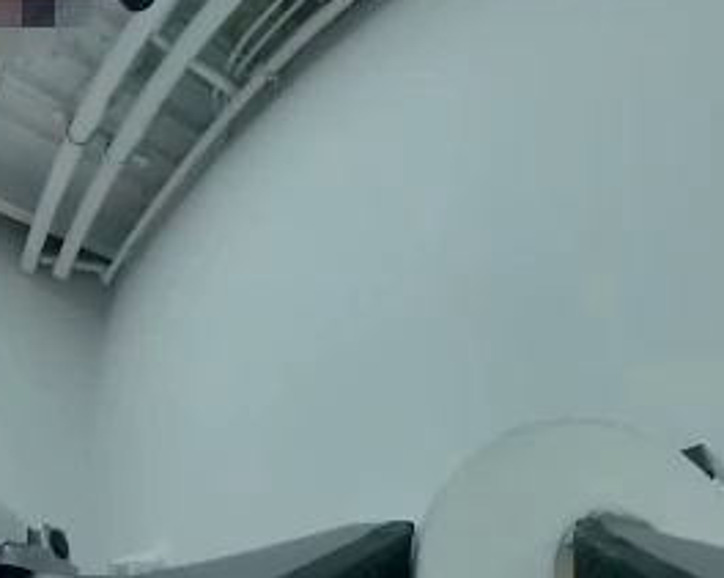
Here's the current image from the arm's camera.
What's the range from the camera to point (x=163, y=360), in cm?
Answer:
129.0 cm
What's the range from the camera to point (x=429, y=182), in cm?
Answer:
67.4 cm
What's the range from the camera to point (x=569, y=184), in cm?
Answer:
47.4 cm
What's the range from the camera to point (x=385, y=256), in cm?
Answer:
68.3 cm
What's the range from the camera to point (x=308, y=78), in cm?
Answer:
129.5 cm
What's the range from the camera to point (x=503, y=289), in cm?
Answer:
49.0 cm
